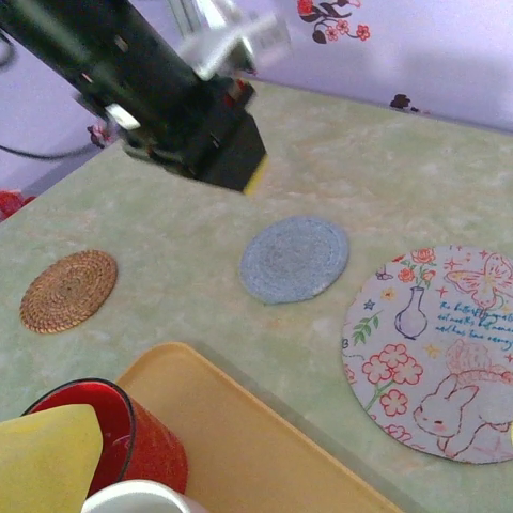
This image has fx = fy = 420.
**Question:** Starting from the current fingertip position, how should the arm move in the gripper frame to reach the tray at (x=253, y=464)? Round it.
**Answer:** 0.03 metres left / 0.18 metres down / 0.13 metres forward

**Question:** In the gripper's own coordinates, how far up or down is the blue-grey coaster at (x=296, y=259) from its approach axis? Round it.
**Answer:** 0.10 metres down

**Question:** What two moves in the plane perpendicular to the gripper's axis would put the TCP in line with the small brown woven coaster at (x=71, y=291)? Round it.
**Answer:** 0.24 metres left / 0.15 metres down

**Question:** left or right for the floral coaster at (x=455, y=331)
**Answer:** right

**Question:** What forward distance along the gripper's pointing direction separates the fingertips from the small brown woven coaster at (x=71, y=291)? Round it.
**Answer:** roughly 0.32 metres

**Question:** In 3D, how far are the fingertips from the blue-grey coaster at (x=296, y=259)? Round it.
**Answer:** roughly 0.31 metres

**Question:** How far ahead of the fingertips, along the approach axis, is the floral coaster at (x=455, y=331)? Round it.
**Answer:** roughly 0.20 metres

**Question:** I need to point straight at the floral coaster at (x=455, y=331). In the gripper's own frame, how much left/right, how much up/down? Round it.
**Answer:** 0.12 metres right / 0.12 metres down

